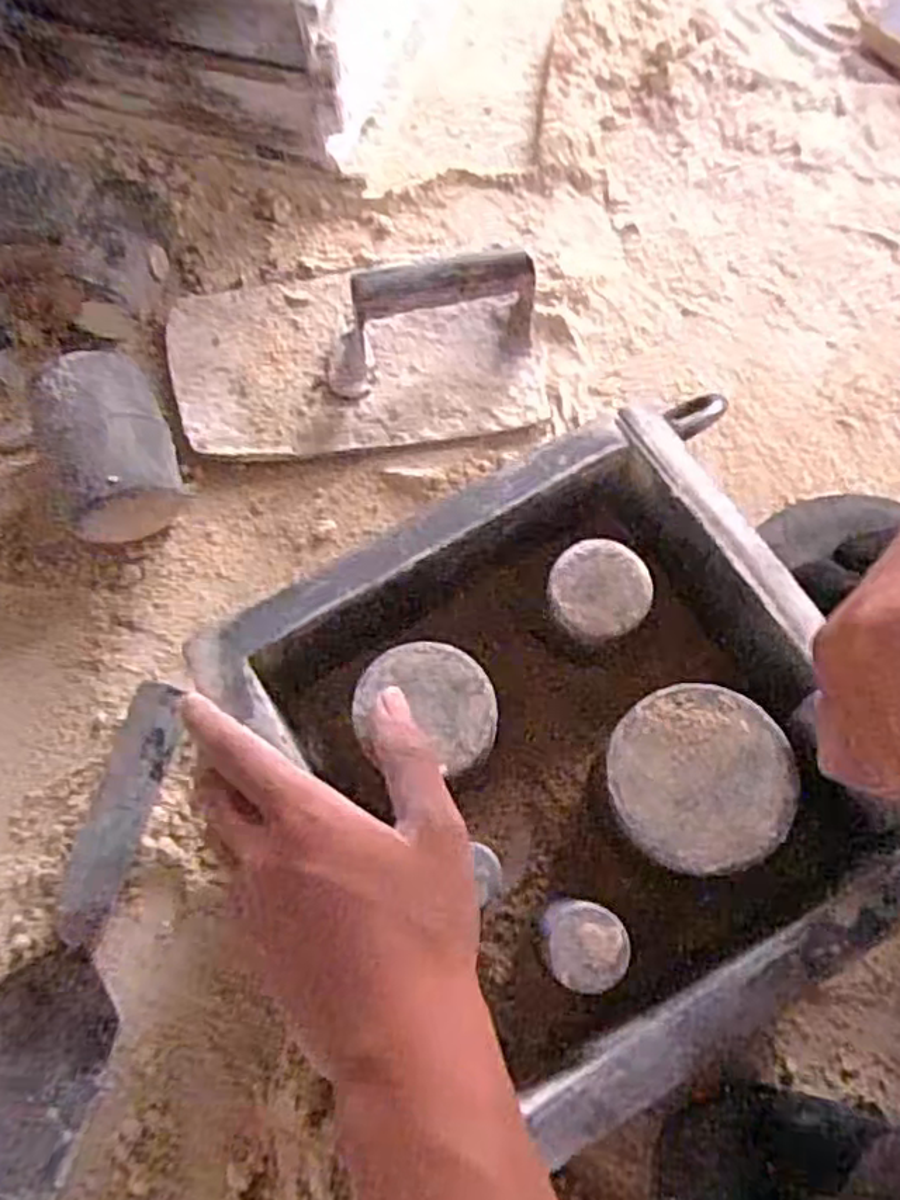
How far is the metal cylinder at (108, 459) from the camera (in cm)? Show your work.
Opposite edges: (71, 352), (139, 542)
Physical span ≈ 11.5 cm
Span in the image = √((139 − 71)² + (542 − 352)²) = 202 px
Focal length ≈ 860 px
Depth = focal length × physical span / span in the image = 860 × 11.5 / 202 = 49.0 cm
